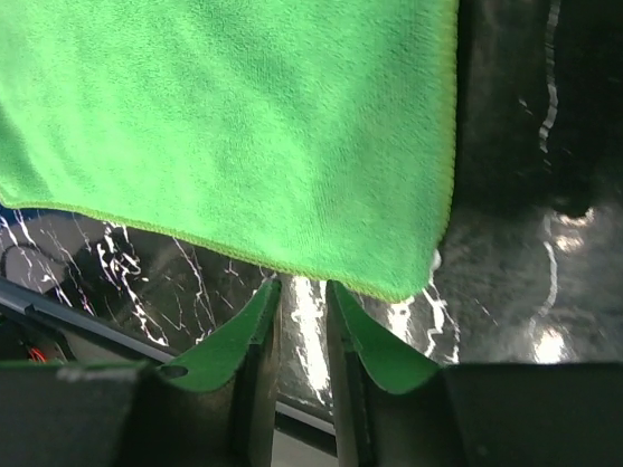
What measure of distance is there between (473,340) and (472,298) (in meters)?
0.021

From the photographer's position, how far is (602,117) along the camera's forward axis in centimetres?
12.2

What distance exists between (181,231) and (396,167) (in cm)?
13.5

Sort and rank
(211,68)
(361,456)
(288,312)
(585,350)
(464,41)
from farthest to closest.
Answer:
(288,312), (211,68), (585,350), (464,41), (361,456)

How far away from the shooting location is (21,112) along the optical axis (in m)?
0.263

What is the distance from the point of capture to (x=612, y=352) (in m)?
0.154

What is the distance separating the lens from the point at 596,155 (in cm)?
12.7

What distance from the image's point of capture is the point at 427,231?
0.525 ft

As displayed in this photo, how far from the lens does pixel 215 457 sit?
0.061 meters

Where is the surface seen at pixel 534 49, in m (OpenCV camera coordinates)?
(0.063, -0.052, 0.123)

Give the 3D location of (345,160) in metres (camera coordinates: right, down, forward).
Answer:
(0.012, -0.027, 0.163)

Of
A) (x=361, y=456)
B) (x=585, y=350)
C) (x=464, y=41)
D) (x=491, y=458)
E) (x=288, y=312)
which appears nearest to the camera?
(x=491, y=458)

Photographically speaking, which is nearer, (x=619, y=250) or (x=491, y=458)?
(x=491, y=458)

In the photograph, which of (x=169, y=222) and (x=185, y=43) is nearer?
(x=185, y=43)

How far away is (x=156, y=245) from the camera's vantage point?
0.895 ft

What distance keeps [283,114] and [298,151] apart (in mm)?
15

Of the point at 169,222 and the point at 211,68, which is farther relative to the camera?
the point at 169,222

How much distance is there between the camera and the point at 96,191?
0.264m

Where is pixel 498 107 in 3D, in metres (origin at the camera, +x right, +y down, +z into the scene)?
(0.058, -0.039, 0.135)

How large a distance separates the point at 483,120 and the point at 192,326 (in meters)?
0.232

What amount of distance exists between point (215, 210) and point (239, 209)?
0.017m

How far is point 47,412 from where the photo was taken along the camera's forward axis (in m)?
0.032

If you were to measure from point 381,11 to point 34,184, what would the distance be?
0.259 m
